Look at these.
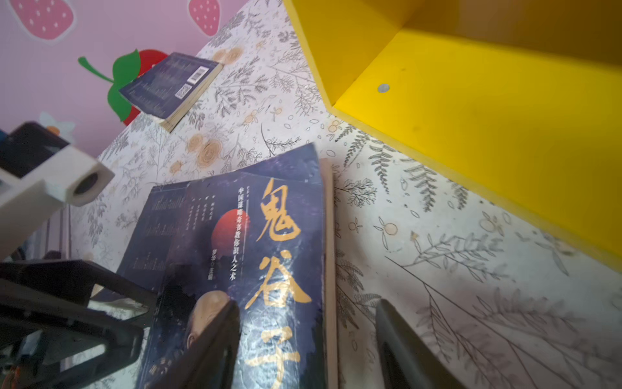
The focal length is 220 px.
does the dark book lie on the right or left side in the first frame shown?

left

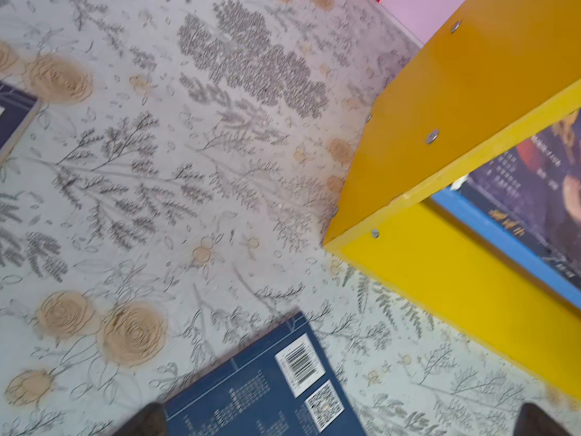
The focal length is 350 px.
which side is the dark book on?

right

